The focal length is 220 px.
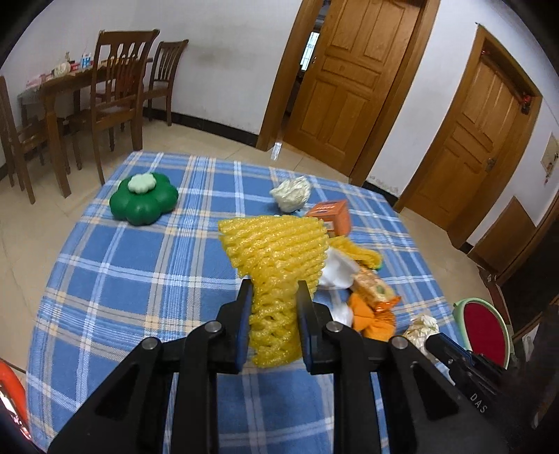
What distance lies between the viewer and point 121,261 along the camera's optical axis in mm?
185

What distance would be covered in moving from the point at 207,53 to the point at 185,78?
0.33 meters

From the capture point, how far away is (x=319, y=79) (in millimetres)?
1587

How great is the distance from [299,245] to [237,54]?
1.92m

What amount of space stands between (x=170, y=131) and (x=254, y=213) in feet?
6.43

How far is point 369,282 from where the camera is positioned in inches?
8.82

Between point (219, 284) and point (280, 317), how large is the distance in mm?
122

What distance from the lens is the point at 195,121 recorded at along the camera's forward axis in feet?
5.89

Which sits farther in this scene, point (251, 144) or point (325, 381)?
point (251, 144)

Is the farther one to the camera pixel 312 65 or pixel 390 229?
pixel 312 65

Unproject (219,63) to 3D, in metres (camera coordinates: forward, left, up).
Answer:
(1.386, 0.494, 1.451)

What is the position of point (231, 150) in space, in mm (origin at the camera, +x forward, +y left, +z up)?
(1681, 378, 676)

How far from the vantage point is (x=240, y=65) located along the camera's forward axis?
1371 millimetres

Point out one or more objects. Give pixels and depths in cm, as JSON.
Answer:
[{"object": "orange carton", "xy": [331, 214], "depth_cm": 25.6}, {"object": "blue plaid cloth", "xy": [140, 279], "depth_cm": 18.1}, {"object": "green flower-shaped box", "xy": [143, 200], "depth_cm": 22.2}, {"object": "crumpled white wad", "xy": [291, 193], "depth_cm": 29.0}]

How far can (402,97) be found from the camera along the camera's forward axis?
116.4 centimetres

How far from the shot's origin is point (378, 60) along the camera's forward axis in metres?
1.22

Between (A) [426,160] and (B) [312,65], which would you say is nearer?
(A) [426,160]

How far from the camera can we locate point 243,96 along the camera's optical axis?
1554 mm
